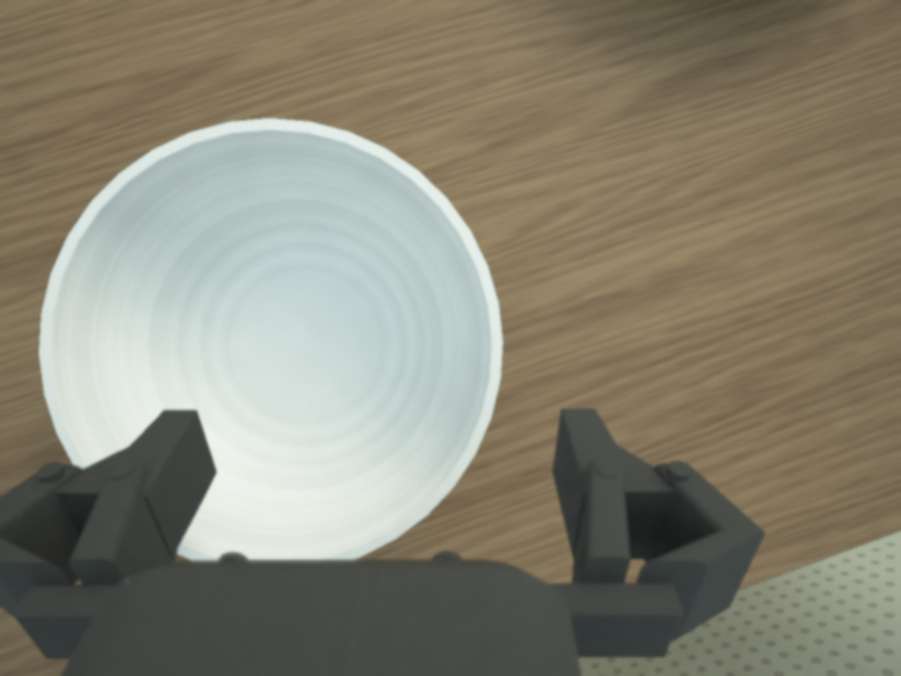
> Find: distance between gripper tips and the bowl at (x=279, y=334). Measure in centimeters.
Around 7.4 cm
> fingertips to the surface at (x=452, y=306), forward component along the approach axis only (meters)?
Around 0.052 m
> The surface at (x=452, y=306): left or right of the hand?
Right
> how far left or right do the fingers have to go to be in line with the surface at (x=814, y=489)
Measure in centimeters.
16.0 cm to the right
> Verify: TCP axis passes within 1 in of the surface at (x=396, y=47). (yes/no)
No
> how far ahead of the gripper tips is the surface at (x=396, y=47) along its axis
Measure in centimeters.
Around 11.9 cm
